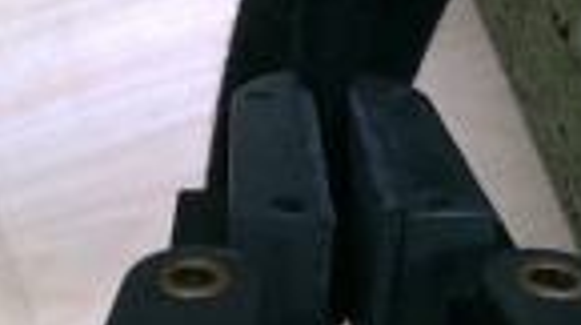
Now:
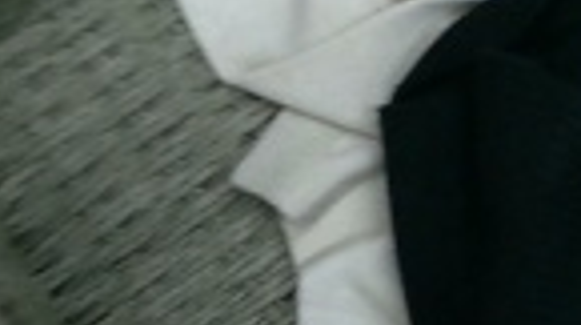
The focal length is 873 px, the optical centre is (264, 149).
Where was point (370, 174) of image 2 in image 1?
out of view
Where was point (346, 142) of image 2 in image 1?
out of view
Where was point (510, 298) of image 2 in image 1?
out of view
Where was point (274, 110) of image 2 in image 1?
out of view
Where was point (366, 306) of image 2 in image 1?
out of view
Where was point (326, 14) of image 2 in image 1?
out of view
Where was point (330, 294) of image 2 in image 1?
out of view
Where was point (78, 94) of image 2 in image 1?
out of view
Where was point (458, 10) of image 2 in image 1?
out of view
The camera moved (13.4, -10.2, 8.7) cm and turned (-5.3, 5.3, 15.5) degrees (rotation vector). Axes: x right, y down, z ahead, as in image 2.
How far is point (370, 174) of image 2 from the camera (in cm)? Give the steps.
In image 1: out of view, so can't triangulate
Depth ~ 25.2 cm
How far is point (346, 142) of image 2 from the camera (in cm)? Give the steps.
In image 1: out of view, so can't triangulate
Depth ~ 25.3 cm
